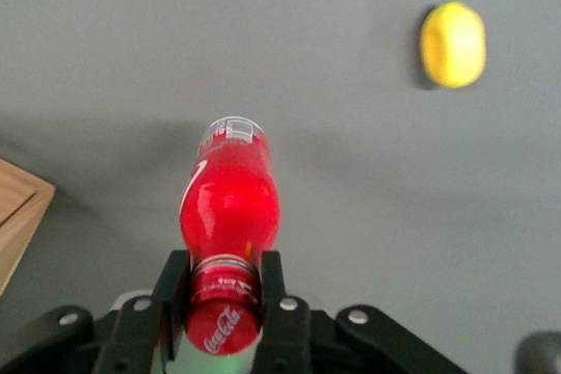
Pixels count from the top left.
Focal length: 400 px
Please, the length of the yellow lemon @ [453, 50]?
roughly 8.3 cm
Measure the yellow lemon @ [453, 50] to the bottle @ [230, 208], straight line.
roughly 31.7 cm
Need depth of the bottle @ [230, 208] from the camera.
roughly 17.1 cm
